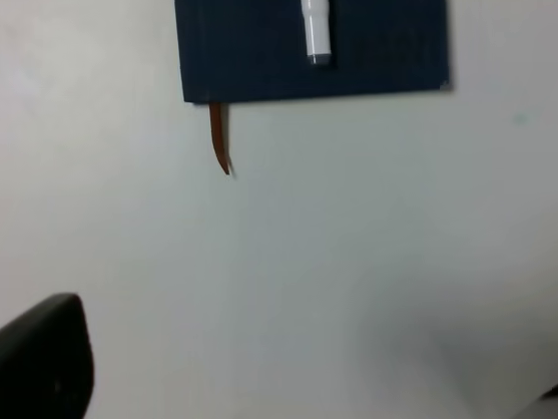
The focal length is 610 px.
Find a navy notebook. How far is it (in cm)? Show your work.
Pixel: (238, 17)
Edge pixels: (177, 21), (444, 9)
Size in the image = sqrt((444 - 177)**2 + (21 - 9)**2) = 267 px
Real size ~ 15.5 cm
Depth = focal length * real size / size in the image = 610 * 15.5 / 267 = 35.4 cm
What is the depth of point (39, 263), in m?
0.37
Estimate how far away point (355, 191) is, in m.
0.38
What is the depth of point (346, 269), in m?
0.38
